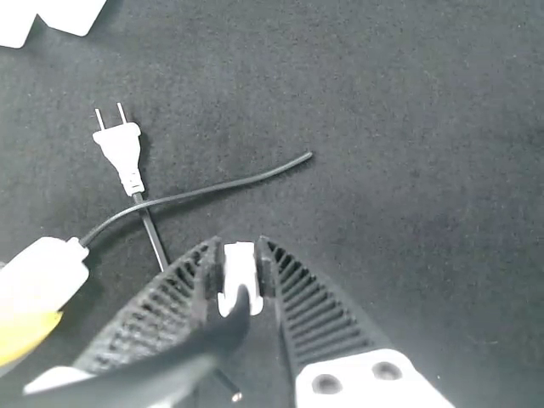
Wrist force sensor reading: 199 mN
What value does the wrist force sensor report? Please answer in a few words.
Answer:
199 mN
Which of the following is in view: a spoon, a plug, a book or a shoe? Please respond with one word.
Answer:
Plug
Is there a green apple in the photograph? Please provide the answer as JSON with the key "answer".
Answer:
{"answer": "no"}
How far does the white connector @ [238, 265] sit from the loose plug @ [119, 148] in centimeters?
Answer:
Roughly 12.3 centimeters.
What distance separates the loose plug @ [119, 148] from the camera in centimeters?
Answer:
Roughly 21.2 centimeters.
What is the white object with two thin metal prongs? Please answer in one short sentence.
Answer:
It is a two-pin electrical plug.
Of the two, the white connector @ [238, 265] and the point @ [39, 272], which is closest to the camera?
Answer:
The white connector.
